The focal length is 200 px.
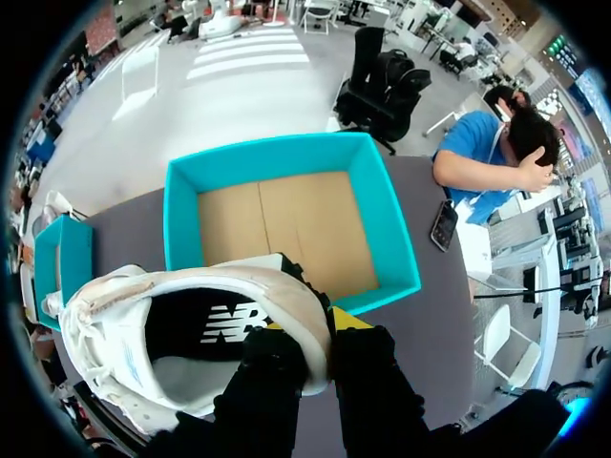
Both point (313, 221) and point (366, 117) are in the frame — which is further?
point (366, 117)

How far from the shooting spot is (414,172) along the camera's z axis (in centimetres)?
52.6

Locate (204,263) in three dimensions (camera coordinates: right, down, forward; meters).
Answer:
(-0.235, 0.060, 0.360)

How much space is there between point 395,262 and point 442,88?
3487mm

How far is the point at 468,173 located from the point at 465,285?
33.0 centimetres

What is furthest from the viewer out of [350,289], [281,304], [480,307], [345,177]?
[480,307]

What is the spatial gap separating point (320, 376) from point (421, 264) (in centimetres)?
45.6

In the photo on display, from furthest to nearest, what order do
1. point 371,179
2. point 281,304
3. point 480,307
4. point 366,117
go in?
point 480,307 → point 366,117 → point 371,179 → point 281,304

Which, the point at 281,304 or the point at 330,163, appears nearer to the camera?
the point at 281,304

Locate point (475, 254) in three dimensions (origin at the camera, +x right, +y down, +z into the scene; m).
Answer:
(0.724, 0.092, 0.723)

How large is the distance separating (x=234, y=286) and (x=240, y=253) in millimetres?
321

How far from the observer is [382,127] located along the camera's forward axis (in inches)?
40.34

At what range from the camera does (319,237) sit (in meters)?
0.418

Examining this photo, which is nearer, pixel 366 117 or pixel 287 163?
pixel 287 163

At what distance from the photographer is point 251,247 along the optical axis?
15.24 inches

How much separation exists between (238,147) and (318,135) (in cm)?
13.9

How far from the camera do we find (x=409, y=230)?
18.64 inches

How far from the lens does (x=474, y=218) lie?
720 mm

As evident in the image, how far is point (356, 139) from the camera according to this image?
35.1cm

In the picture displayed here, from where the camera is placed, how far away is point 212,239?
374 mm

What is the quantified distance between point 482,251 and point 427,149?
1.291m

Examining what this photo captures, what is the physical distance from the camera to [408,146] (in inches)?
61.62

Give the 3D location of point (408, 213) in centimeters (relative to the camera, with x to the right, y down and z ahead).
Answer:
(22.9, -5.5, 48.5)
